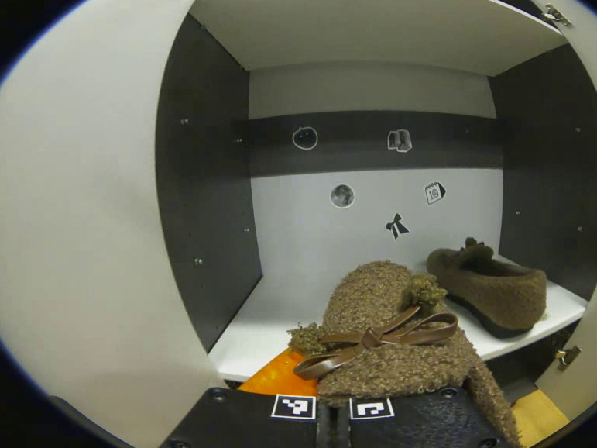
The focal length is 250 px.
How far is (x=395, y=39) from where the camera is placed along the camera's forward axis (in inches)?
9.96

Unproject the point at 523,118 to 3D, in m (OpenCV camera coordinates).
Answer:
(0.374, -0.212, 0.252)

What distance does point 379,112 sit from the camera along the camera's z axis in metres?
0.370

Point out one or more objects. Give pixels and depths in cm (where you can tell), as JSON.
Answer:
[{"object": "brown ribbon bow", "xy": [388, 336]}, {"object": "white shelf", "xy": [279, 320], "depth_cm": 30.3}]

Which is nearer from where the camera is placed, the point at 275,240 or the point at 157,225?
the point at 157,225

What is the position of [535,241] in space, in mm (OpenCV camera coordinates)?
(388, 35, 269)

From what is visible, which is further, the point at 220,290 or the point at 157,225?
the point at 220,290

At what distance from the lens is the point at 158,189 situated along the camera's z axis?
17.8 cm

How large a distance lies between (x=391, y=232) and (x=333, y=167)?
16.5 cm

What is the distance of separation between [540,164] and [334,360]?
43.2 centimetres

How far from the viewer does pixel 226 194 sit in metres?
0.321

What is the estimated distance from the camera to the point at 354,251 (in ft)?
1.392

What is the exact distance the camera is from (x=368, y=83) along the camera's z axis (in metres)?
0.360

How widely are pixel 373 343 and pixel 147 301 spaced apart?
5.30 inches

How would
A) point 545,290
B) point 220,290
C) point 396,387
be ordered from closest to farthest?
point 396,387 → point 545,290 → point 220,290

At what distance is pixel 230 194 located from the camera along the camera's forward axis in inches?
13.09

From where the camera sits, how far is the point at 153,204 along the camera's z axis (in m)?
0.148

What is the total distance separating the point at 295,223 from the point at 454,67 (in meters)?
0.459
